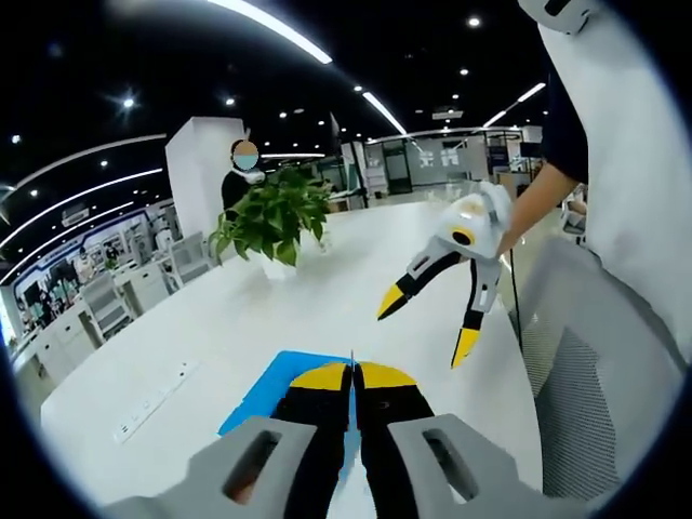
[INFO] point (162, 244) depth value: 250.9 centimeters
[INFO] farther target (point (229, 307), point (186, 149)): point (186, 149)
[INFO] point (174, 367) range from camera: 35.0 centimeters
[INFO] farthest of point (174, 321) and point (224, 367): point (174, 321)
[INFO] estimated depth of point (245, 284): 74.2 centimeters
